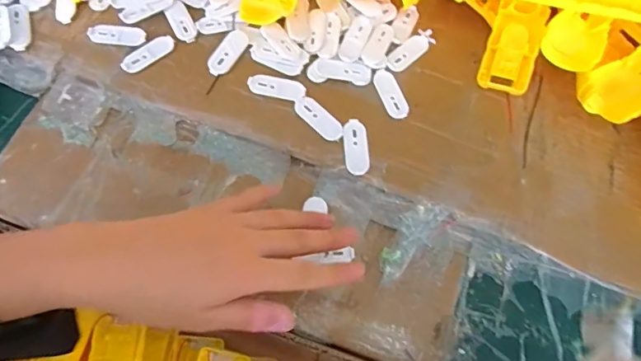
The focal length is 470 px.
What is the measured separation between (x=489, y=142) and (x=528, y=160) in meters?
0.038

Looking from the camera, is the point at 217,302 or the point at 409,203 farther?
the point at 409,203

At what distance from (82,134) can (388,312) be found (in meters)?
0.298

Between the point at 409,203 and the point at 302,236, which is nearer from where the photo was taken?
the point at 302,236

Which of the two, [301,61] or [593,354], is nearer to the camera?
[593,354]

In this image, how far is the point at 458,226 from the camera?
38.8 centimetres

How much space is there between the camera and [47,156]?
0.394 metres

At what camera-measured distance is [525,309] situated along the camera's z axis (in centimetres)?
37.7

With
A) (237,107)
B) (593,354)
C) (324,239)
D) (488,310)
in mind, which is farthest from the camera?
(237,107)

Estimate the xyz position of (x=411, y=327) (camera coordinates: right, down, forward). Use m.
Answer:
(0.071, 0.115, 0.363)

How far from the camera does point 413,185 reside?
0.393 meters

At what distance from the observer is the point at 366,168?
1.290 ft

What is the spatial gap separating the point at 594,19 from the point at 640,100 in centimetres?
8.1

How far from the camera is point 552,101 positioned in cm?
43.9

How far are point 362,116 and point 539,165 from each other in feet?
0.533

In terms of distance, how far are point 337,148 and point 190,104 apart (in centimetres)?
13.6

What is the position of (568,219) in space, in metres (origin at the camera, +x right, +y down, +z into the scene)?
(0.215, 0.034, 0.402)

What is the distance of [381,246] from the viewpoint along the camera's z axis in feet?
1.252

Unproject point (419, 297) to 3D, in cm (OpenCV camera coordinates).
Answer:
(7.9, 9.4, 37.2)

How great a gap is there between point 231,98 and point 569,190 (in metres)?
0.309

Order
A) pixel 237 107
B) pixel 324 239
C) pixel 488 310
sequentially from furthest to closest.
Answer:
pixel 237 107
pixel 488 310
pixel 324 239

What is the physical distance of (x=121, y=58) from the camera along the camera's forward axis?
421mm

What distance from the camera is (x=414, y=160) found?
1.310ft
